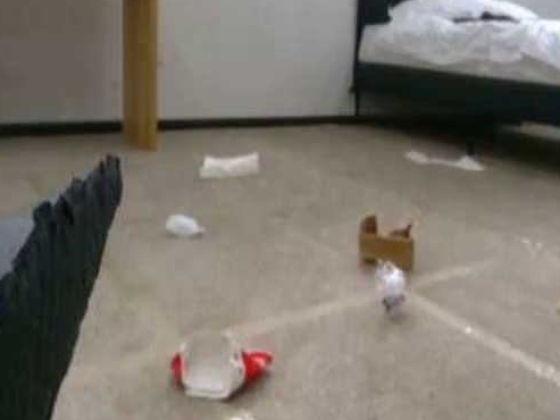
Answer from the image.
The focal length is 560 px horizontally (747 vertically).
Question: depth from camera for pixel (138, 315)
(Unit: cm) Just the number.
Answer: 109.9

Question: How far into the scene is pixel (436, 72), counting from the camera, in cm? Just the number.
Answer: 309.9

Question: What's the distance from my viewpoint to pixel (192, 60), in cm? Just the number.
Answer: 303.0

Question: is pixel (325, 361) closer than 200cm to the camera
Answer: yes

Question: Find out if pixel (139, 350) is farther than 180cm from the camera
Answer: no

